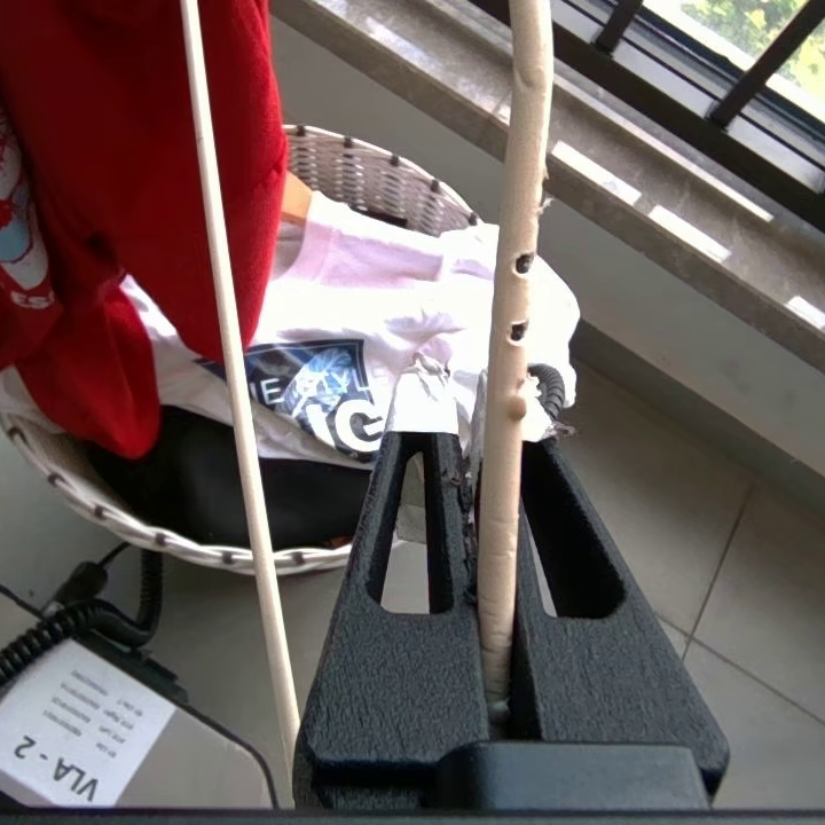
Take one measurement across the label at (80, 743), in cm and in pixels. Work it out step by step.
Physical size ≈ 10.1 cm
Edge pixels: (5, 694), (131, 776)
Size in pixels = √((131 - 5)² + (776 - 694)²) = 150 px
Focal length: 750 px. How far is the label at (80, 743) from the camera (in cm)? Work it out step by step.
Distance from the camera = focal length · physical size / size in pixels = 750 · 10.1 / 150 = 50.5 cm
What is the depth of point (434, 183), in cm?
59.3
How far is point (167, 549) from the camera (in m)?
0.47
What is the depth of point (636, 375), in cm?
93.7
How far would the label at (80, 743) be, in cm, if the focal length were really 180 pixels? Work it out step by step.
Distance from the camera = focal length · physical size / size in pixels = 180 · 10.1 / 150 = 12.1 cm
